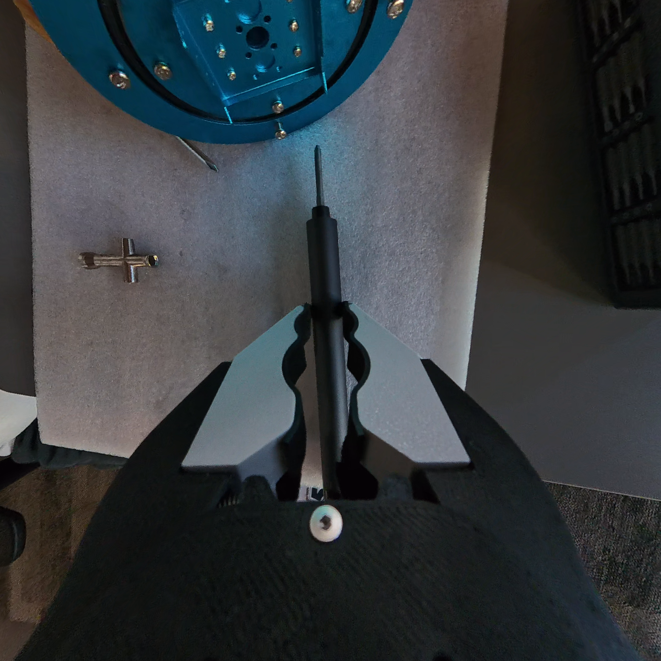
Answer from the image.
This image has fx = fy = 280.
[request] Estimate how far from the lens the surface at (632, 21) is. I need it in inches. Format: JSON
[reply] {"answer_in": 4.3}
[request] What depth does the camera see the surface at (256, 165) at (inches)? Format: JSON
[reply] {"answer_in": 6.2}
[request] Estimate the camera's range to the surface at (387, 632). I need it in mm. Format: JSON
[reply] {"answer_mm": 39}
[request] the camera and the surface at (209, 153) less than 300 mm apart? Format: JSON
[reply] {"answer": true}
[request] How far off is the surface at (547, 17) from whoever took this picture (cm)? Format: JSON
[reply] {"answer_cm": 13.6}
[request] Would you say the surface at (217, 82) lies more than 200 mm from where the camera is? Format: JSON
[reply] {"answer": false}
